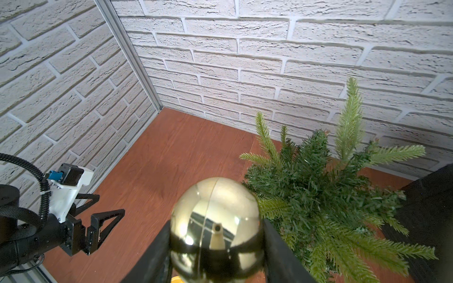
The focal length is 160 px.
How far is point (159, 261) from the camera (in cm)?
6.9
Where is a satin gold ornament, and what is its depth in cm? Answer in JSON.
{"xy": [216, 235], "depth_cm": 6.9}
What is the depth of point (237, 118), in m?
0.690
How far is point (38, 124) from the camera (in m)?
0.459
